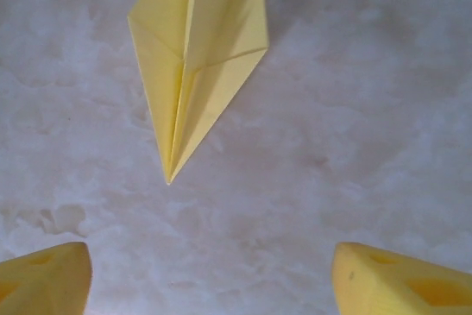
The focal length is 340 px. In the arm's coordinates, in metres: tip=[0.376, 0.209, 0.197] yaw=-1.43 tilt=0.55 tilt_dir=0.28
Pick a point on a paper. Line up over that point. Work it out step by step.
Paper: at (197, 20)
Going straight down, the gripper lands at: (228, 195)
Gap right in the picture ≈ -0.021 m
Gap up in the picture ≈ 0.132 m
Picture right, in the arm's axes = (cos(yaw), sin(yaw)) = (cos(-1.43), sin(-1.43)) = (0.140, -0.990)
Picture up, in the arm's axes = (-sin(yaw), cos(yaw)) = (0.990, 0.140)
Move = gap right · picture right + gap up · picture up = -0.021 · (0.140, -0.990) + 0.132 · (0.990, 0.140) = (0.128, 0.039) m
New position = tip + move = (0.376, 0.209) + (0.128, 0.039) = (0.504, 0.248) m
Distance to move = √(0.128² + 0.039²) = 0.134 m
Lined up to begin with (within 0.02 m)? 0.134 ≥ 0.02, so no
